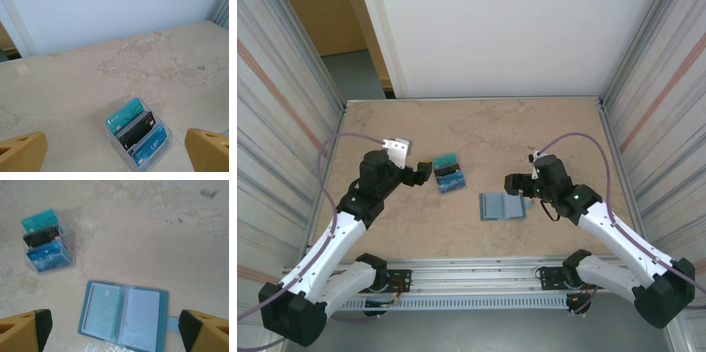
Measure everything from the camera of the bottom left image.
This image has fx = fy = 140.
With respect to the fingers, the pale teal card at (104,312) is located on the left.
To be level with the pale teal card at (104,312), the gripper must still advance 12.6 cm.
